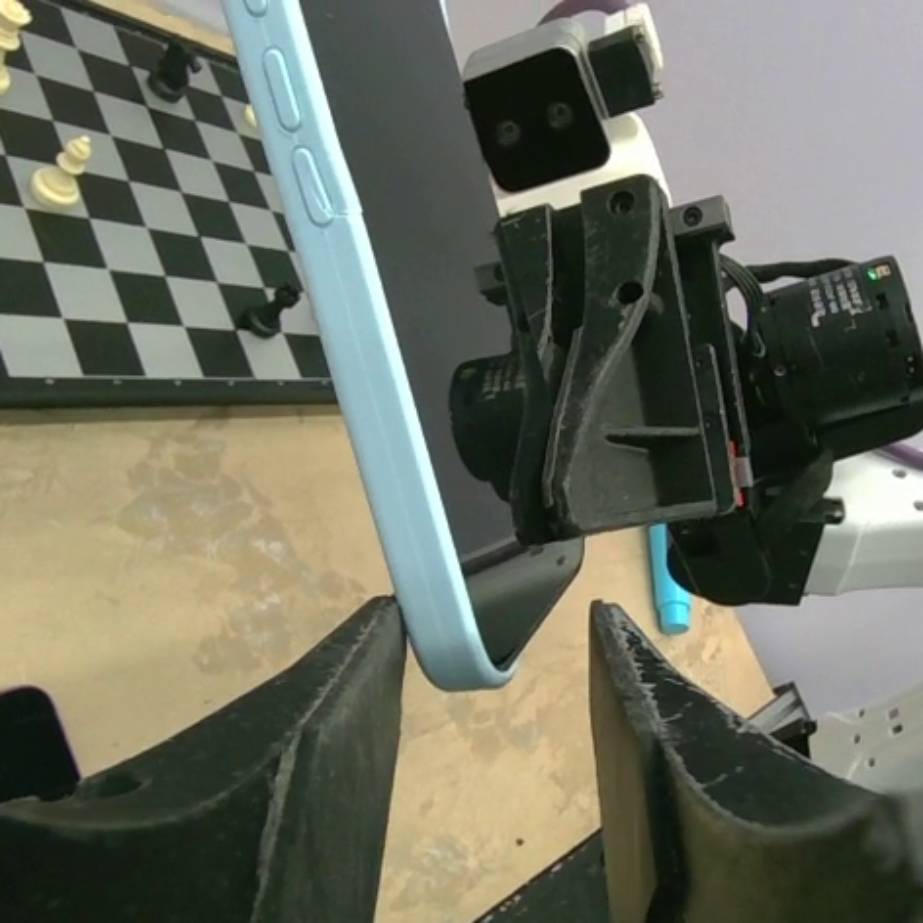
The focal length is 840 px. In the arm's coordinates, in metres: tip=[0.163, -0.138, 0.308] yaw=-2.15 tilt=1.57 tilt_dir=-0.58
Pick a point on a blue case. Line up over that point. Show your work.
Blue case: at (462, 659)
Where the gripper would land: (493, 615)
Error right in the picture ≈ -0.008 m
Error up in the picture ≈ -0.012 m
Picture right, in the arm's axes = (cos(yaw), sin(yaw)) = (cos(-2.15), sin(-2.15)) = (-0.547, -0.837)
Picture up, in the arm's axes = (-sin(yaw), cos(yaw)) = (0.837, -0.547)
Move = error right · picture right + error up · picture up = -0.008 · (-0.547, -0.837) + (-0.012) · (0.837, -0.547) = (-0.006, 0.013) m
Target = tip + move = (0.163, -0.138) + (-0.006, 0.013) = (0.157, -0.125) m
Length of the move = √((-0.006)² + 0.013²) = 0.014 m
Lined up before moving (within 0.02 m)? 0.014 < 0.02, so yes
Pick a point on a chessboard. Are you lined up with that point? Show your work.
Chessboard: at (104, 288)
Where the gripper would land: (493, 615)
Error right in the picture ≈ -0.057 m
Error up in the picture ≈ 0.310 m
Picture right, in the arm's axes = (cos(yaw), sin(yaw)) = (cos(-2.15), sin(-2.15)) = (-0.547, -0.837)
Picture up, in the arm's axes = (-sin(yaw), cos(yaw)) = (0.837, -0.547)
Move = error right · picture right + error up · picture up = -0.057 · (-0.547, -0.837) + 0.310 · (0.837, -0.547) = (0.291, -0.122) m
Target = tip + move = (0.163, -0.138) + (0.291, -0.122) = (0.454, -0.260) m
Length of the move = √(0.291² + (-0.122)²) = 0.316 m
Lined up (within 0.02 m)? 0.316 ≥ 0.02, so no
